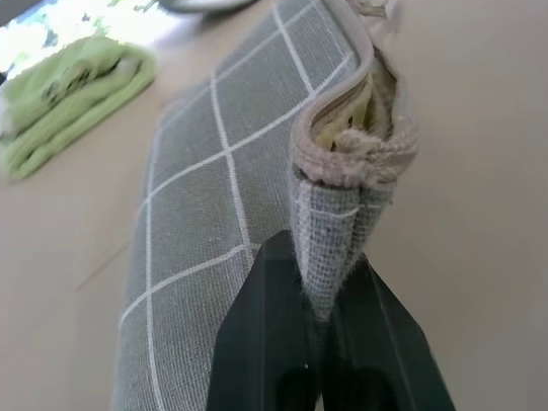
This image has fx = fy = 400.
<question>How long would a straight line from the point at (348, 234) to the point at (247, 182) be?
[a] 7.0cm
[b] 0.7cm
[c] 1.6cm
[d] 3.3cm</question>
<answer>[a] 7.0cm</answer>
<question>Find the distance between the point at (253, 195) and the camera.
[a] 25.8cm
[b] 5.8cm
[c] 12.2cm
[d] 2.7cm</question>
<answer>[c] 12.2cm</answer>
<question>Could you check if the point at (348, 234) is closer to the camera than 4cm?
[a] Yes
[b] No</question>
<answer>[b] No</answer>
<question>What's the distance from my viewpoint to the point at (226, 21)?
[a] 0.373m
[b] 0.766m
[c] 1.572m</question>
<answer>[a] 0.373m</answer>
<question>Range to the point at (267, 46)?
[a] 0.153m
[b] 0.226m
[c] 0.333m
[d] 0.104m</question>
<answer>[a] 0.153m</answer>
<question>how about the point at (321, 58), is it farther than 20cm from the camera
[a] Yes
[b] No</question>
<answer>[b] No</answer>
